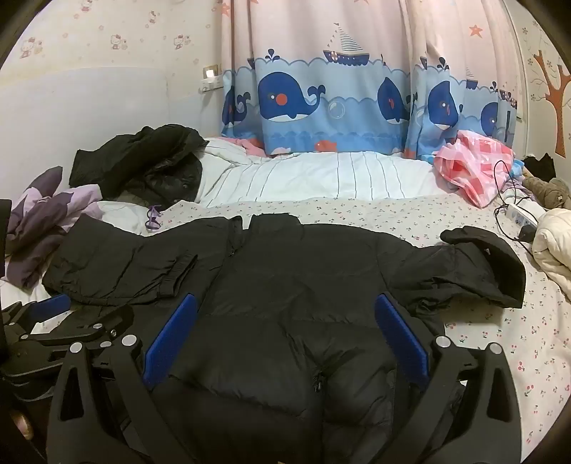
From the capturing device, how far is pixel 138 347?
60 millimetres

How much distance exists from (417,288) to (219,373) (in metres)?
0.225

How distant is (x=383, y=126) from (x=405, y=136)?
143 mm

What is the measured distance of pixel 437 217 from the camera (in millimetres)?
453

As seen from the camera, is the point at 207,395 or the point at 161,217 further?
the point at 161,217

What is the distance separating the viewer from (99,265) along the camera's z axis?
0.267 m

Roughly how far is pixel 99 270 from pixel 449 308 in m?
0.541

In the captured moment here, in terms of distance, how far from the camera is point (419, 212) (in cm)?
46.9

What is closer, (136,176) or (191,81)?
(136,176)

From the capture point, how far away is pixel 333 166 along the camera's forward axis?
74.1 centimetres

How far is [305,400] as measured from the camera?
0.137m

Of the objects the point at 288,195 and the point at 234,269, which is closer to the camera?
the point at 234,269

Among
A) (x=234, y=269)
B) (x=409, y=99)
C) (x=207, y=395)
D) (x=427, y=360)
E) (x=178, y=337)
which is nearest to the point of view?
(x=427, y=360)

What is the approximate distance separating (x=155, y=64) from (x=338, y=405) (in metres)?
1.520

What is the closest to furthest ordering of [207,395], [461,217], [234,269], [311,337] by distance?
[207,395], [311,337], [234,269], [461,217]

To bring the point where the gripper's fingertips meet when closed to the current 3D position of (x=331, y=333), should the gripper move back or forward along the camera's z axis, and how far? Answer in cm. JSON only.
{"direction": "forward", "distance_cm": 5.7}

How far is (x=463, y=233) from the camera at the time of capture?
1.018ft

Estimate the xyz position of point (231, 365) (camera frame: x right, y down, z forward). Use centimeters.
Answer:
(-4.4, 11.2, 15.5)

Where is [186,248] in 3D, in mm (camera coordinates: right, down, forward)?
(-173, 30, 363)

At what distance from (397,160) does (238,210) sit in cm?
60.6

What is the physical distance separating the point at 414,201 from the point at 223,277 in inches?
21.77

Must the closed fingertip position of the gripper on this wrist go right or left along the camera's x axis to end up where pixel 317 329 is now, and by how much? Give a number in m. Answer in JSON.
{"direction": "right", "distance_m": 0.031}

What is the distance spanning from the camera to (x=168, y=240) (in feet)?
1.167

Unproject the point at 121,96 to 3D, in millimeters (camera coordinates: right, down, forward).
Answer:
(-795, -663, 699)

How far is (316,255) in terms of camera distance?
0.340 metres

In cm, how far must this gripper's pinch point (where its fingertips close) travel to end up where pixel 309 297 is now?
12.7

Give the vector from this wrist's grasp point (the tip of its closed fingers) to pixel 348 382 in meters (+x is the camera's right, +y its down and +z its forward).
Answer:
(0.052, 0.088, 0.016)
